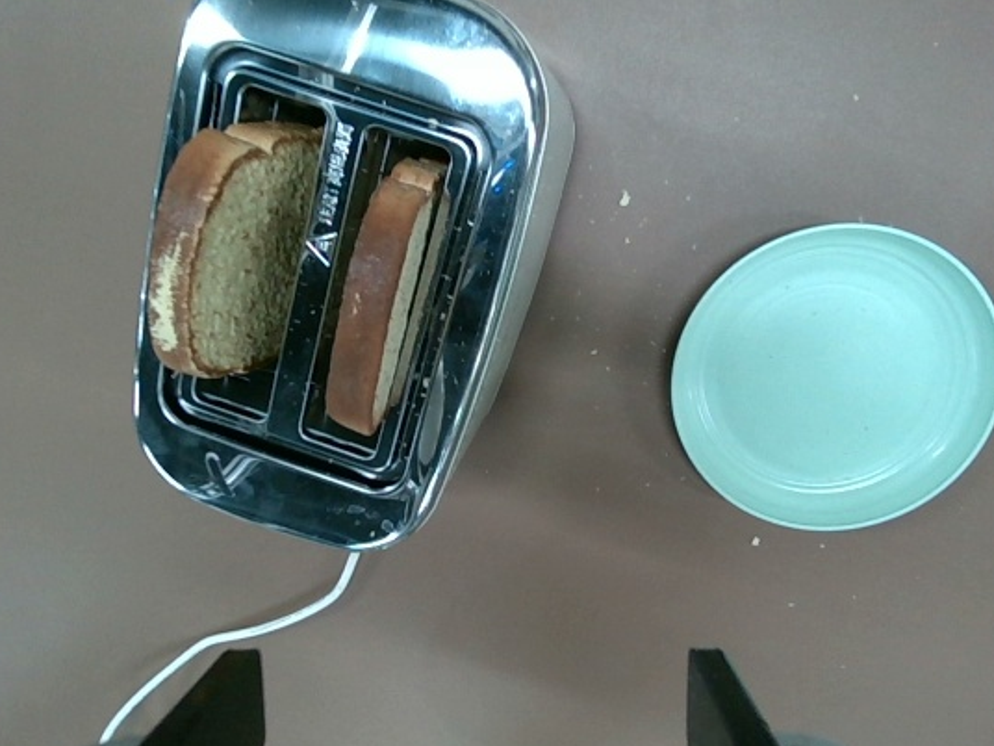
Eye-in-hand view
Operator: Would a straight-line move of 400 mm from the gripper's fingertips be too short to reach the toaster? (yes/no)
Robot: no
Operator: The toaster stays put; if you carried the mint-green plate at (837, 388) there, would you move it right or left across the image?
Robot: left
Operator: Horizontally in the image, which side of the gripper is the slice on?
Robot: left
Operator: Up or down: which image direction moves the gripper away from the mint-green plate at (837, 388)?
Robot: down
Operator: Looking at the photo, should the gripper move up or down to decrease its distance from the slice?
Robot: up
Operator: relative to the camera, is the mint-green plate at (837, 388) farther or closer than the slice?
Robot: farther
